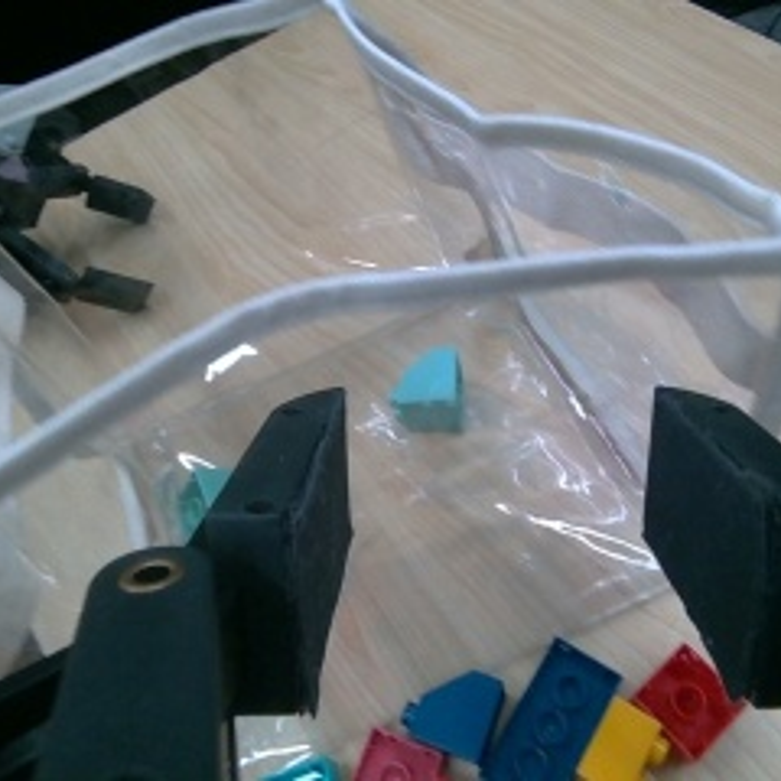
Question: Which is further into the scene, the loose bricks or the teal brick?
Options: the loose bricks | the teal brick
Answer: the teal brick

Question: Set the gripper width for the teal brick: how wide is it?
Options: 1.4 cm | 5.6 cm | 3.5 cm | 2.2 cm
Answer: 3.5 cm

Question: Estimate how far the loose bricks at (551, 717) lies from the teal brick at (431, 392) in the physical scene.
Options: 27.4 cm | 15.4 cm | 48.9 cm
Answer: 15.4 cm

